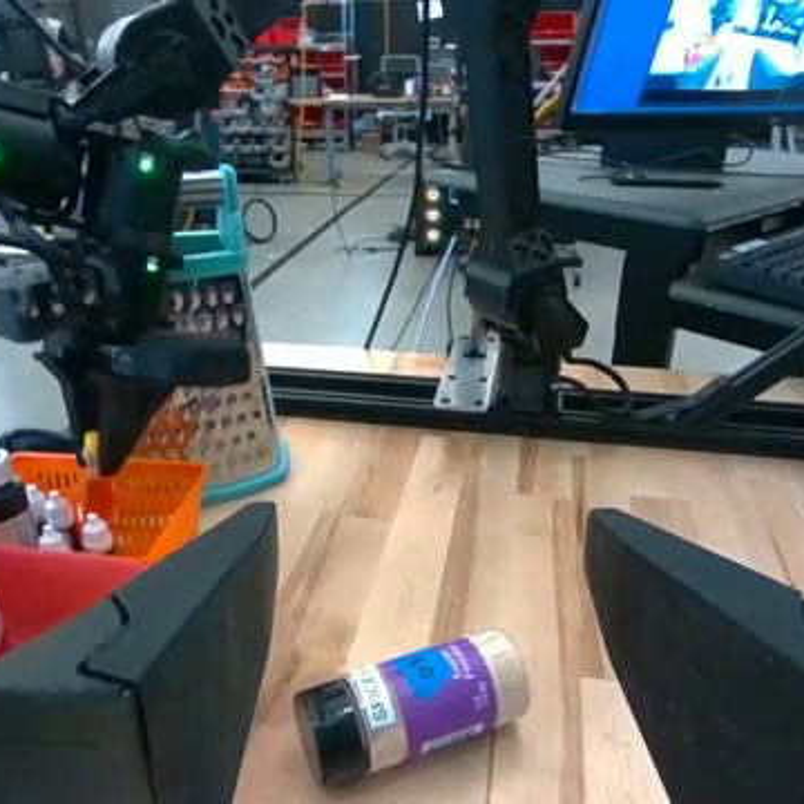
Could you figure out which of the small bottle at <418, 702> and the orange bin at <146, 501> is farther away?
the orange bin

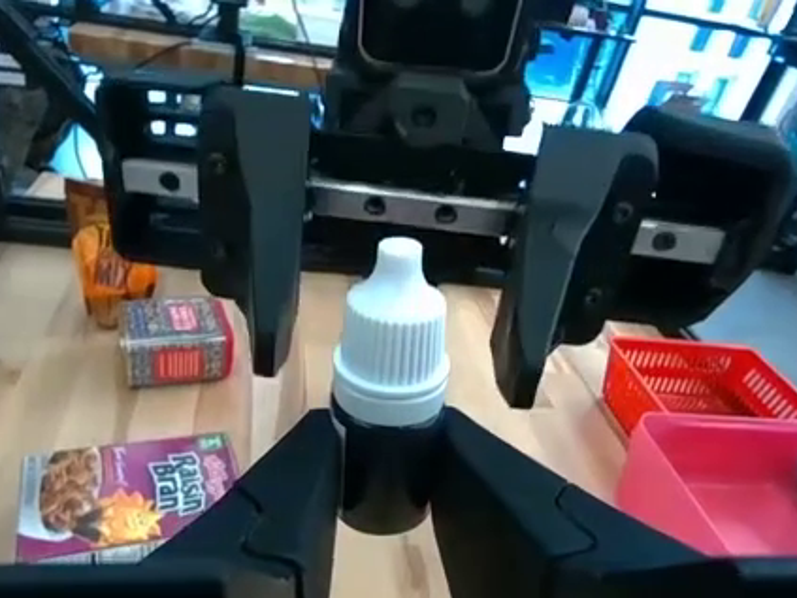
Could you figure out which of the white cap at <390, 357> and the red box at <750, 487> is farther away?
the red box

